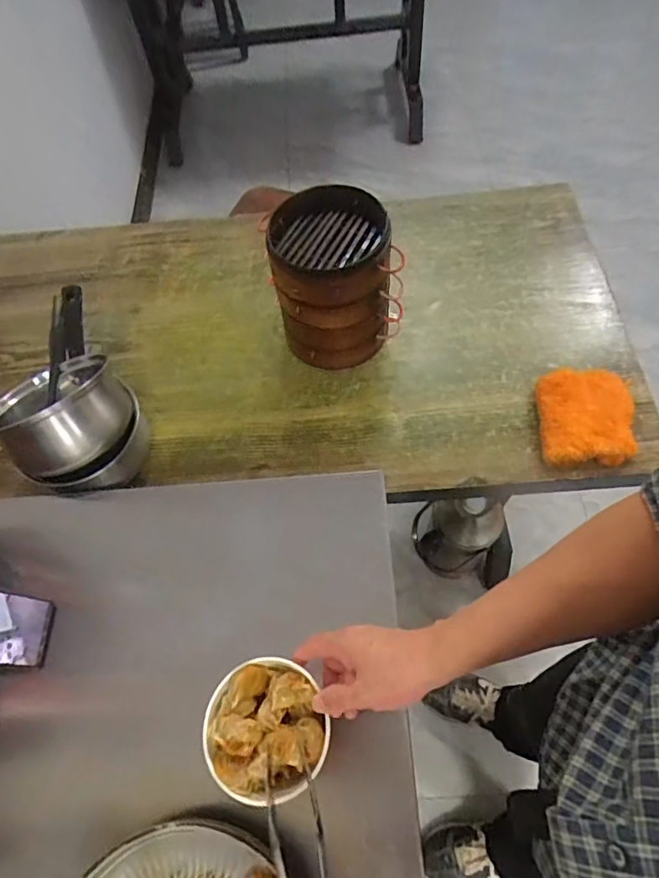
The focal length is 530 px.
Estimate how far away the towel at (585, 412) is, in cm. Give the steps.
Edge pixels: (537, 415), (634, 415)
Physical size ≈ 14.1 cm
Size in pixels = 634 - 537 = 97 px
Depth = focal length · physical size / size in pixels = 530 · 14.1 / 97 = 77.0 cm
